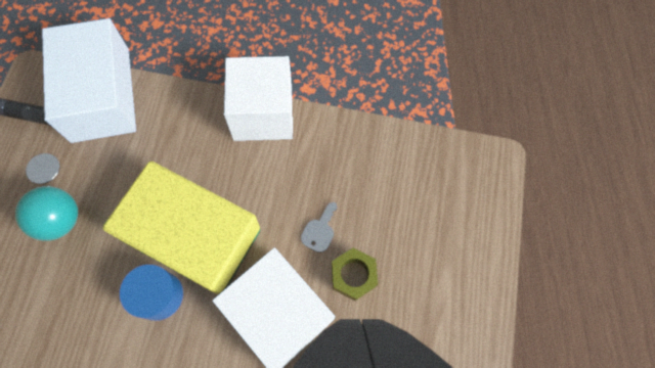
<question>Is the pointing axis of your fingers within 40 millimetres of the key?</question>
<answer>yes</answer>
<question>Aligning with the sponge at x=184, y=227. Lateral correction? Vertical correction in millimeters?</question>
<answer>It needs 111 millimetres to the left and 2 millimetres up.</answer>
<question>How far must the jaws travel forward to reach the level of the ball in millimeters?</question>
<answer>182 millimetres or so.</answer>
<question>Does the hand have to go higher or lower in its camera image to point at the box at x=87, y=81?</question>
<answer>Up in the wrist-cam view.</answer>
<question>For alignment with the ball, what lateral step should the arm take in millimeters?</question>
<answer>It's 207 millimetres to the left.</answer>
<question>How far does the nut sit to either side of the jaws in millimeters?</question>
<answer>That's 12 millimetres to the right.</answer>
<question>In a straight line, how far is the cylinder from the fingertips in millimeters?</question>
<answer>220 millimetres away.</answer>
